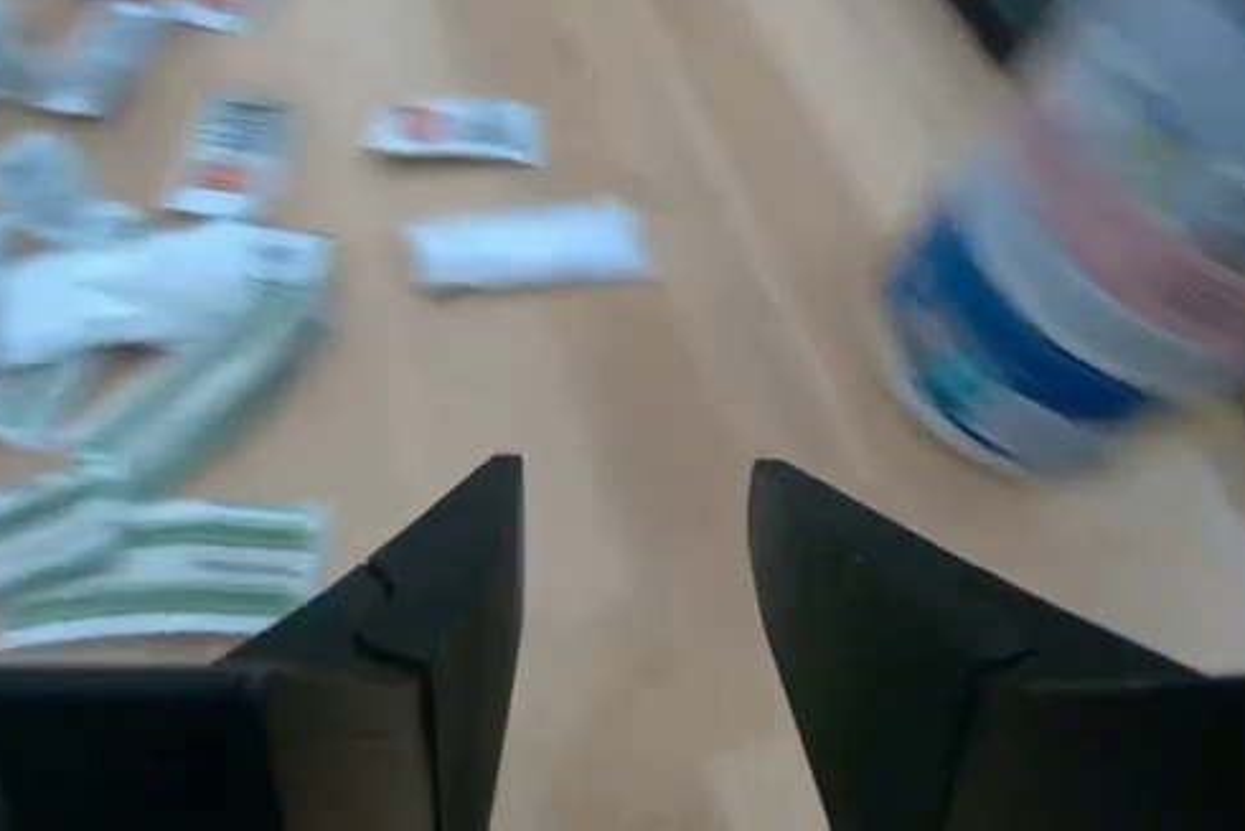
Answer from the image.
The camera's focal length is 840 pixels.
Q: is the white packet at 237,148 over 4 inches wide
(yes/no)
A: no
